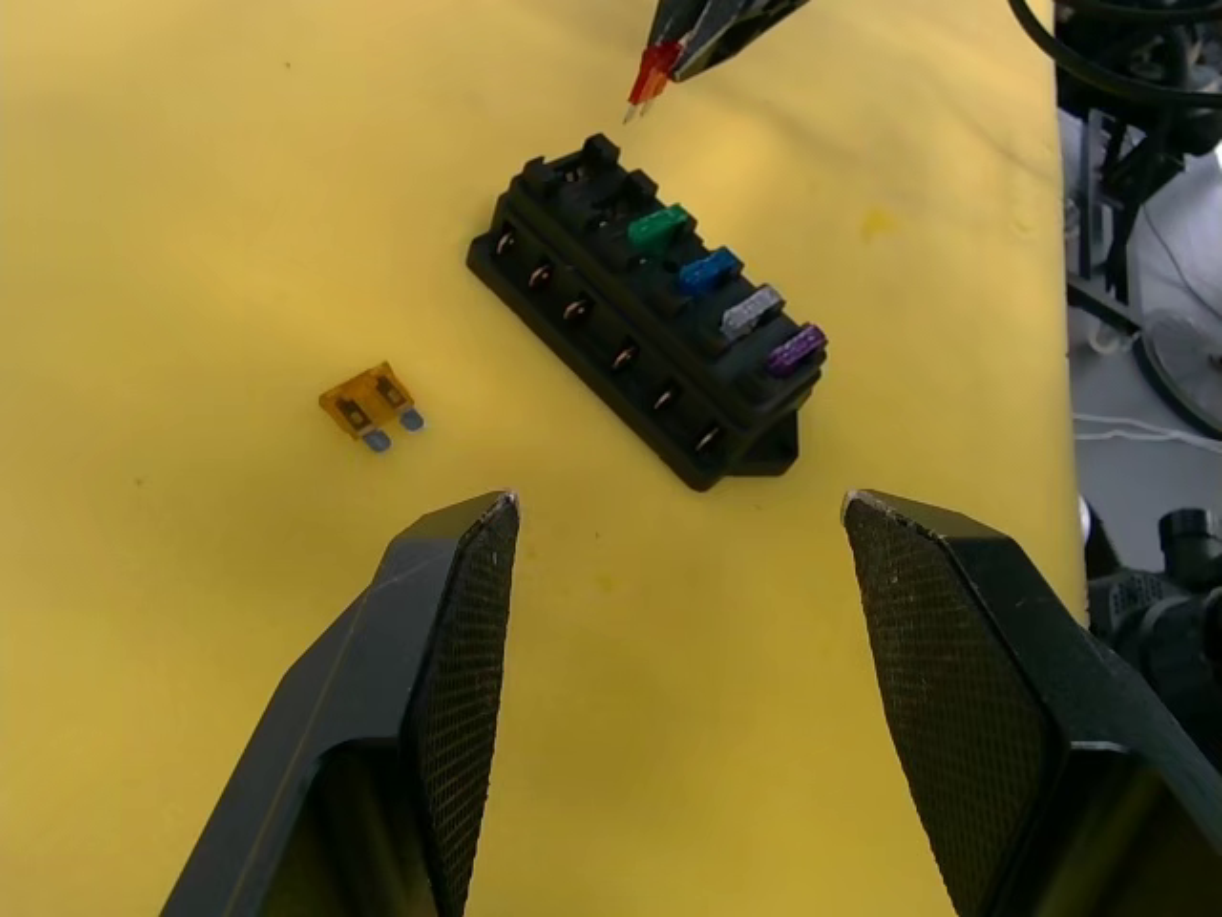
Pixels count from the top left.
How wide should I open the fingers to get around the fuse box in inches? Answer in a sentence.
Measured across, the fuse box comes to 2.0 in.

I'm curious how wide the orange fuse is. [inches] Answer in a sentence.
The true width of the orange fuse is 0.8 in.

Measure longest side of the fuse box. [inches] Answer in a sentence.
Measured along its longest side, the fuse box is about 4.2 in.

